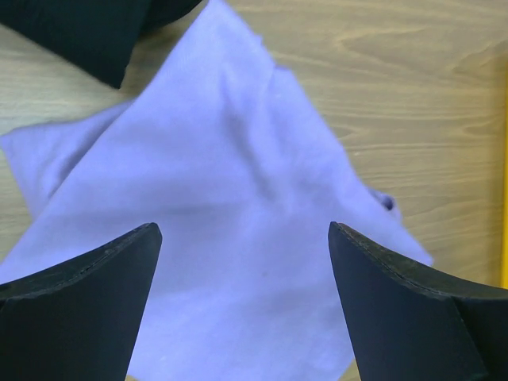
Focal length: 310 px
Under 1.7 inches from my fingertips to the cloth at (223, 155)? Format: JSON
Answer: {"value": false}
